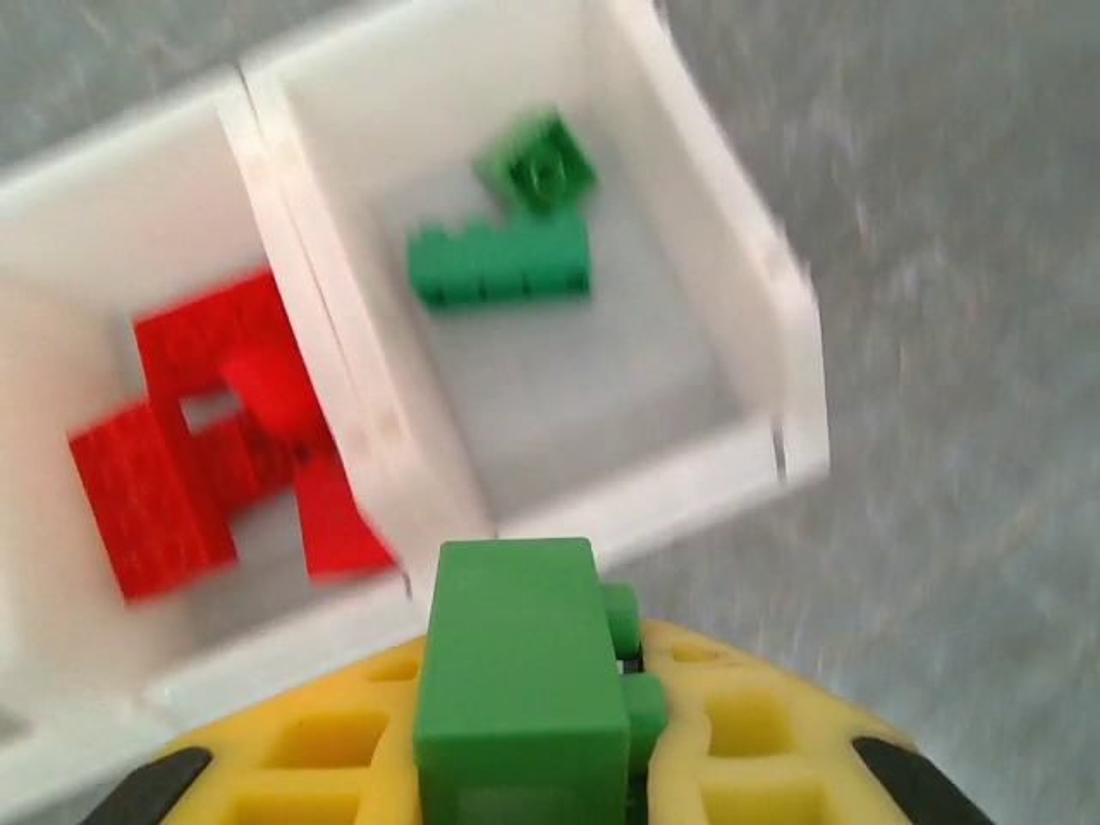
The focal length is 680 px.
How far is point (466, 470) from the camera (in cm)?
23.6
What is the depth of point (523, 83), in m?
0.238
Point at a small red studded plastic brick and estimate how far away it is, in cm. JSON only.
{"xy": [158, 516], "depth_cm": 22.0}
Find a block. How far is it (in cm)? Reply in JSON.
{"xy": [528, 258], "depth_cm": 23.1}
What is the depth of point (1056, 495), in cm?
23.1
